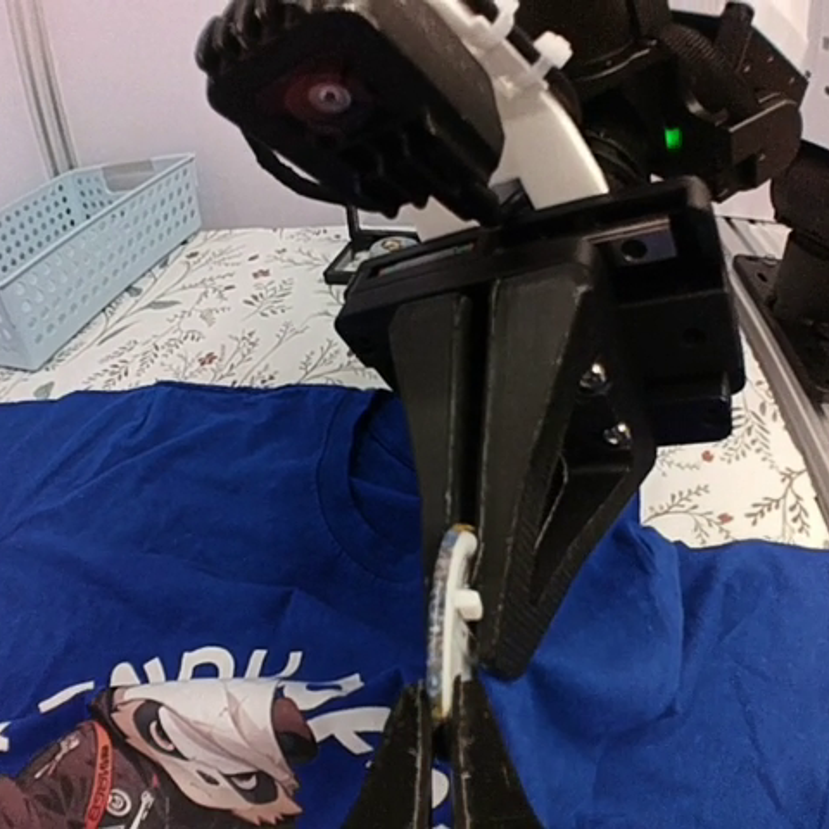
Question: Quick check: is the clothing seen at column 88, row 543 within 100 mm of the fingertips on the gripper, as the crow flies? Reply YES or NO.
Answer: NO

Question: If you start at the clothing seen at column 88, row 543 and move toward the light-blue basket seen at column 23, row 280 in the picture, do you go down or up?
Answer: up

Question: Lateral avoidance of the light-blue basket seen at column 23, row 280: which direction should the gripper move?
Answer: right

